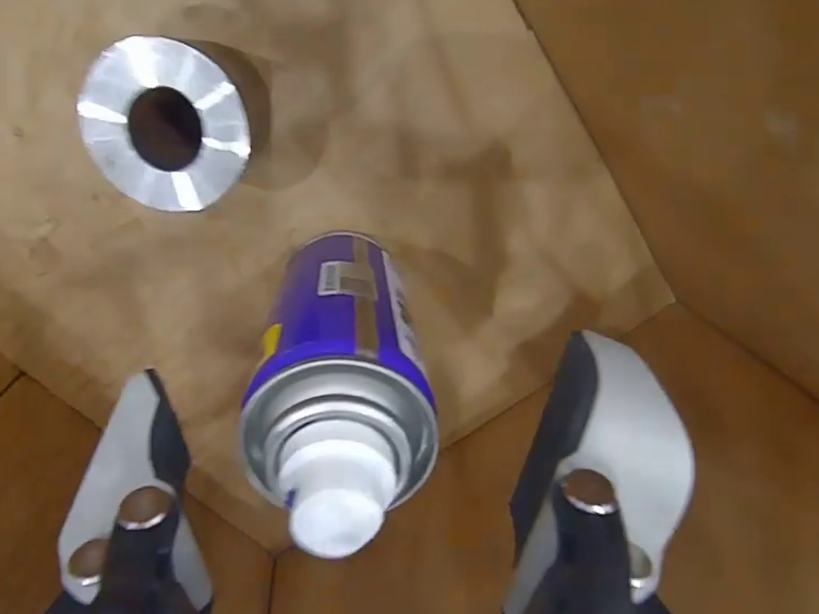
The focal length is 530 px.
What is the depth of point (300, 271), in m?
0.165
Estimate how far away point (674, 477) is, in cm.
7.7
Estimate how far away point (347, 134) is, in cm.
17.3
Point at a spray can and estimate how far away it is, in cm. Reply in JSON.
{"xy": [339, 432], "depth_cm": 10.6}
